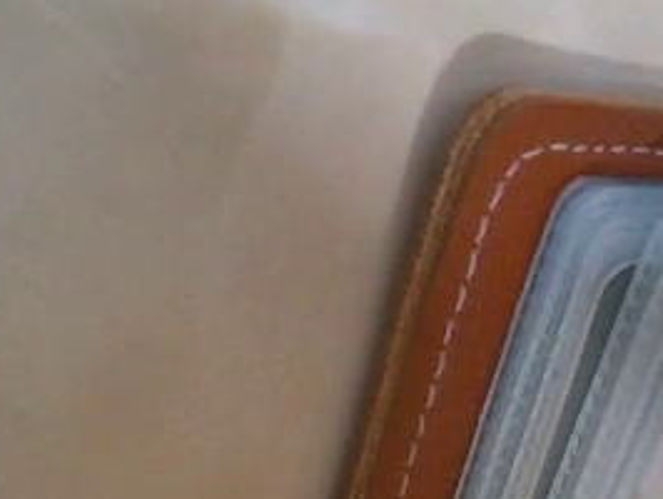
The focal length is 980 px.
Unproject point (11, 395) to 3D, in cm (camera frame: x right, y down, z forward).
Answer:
(-2.1, 1.0, 6.5)

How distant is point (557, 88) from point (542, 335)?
0.065 feet

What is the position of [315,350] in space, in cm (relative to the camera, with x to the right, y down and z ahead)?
(-0.1, 0.8, 7.8)

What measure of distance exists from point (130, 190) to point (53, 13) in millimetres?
12

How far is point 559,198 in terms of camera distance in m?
0.077

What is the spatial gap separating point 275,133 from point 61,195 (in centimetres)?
1.5

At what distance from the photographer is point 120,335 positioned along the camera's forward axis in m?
0.068

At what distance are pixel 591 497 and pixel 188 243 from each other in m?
0.045

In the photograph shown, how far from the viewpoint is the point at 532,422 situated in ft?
0.269

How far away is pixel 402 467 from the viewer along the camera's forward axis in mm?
81

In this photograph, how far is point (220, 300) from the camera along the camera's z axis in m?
0.071

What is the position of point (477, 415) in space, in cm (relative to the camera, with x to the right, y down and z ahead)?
(1.2, 1.4, 8.2)

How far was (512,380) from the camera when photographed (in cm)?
8.1

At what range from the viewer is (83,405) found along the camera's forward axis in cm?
6.9

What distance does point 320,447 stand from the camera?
3.26 inches

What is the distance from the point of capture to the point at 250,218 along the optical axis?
0.228 ft
